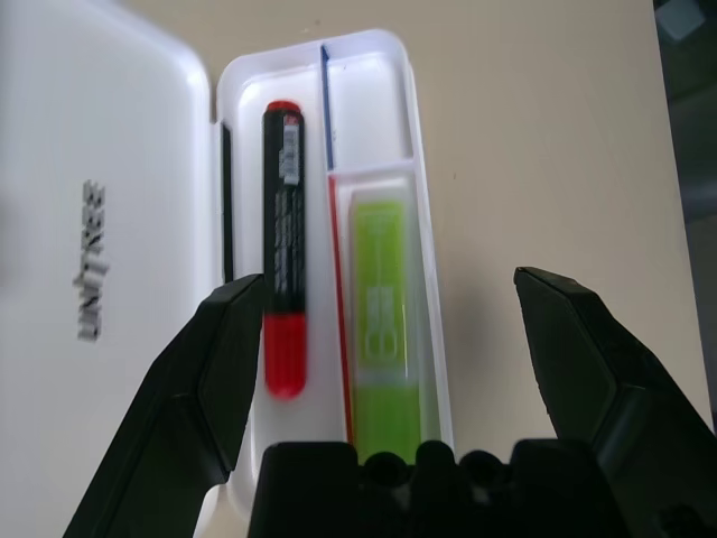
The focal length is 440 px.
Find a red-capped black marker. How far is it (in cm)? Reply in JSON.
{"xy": [285, 260], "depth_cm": 17.8}
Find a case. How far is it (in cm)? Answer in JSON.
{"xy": [105, 98], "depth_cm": 16.0}
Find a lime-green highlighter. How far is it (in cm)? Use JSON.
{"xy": [384, 391], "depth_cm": 16.6}
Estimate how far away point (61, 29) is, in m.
0.15
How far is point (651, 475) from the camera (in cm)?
7.0
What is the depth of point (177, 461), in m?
0.08
